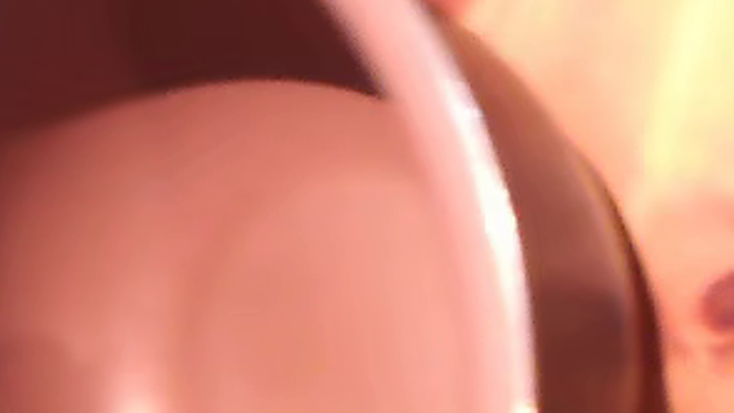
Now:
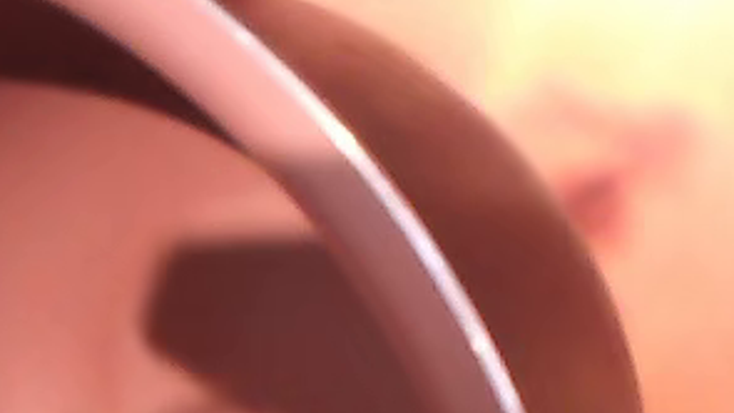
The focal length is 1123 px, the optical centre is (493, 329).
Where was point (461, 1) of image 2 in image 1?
[609, 114]
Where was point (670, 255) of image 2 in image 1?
out of view
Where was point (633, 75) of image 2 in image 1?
out of view
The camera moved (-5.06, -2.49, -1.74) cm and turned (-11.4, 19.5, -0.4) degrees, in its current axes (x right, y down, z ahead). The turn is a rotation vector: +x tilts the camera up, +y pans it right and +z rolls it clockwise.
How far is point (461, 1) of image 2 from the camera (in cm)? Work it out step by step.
Same point in image 1: (609, 114)
Lens distortion: small
Without the rotation = (609, 114) rotated by (11.4, -19.5, 0.4) degrees = (218, -141)
Shift in x = 218 - 461 = -243 px
Pixels from centre = 218 - 493 = -275 px
Depth = (focal length * move right - pixels from centre * move ahead) / shift = (1123 * (-5.06) - (-275) * (-1.74)) / (-243) = (-5682.38 - 478.5) / (-243) = -6160.88 / (-243) = 25.4 cm
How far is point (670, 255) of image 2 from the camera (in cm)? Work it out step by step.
Same point in image 1: out of view, so can't triangulate
Estimated depth ~ 26.0 cm
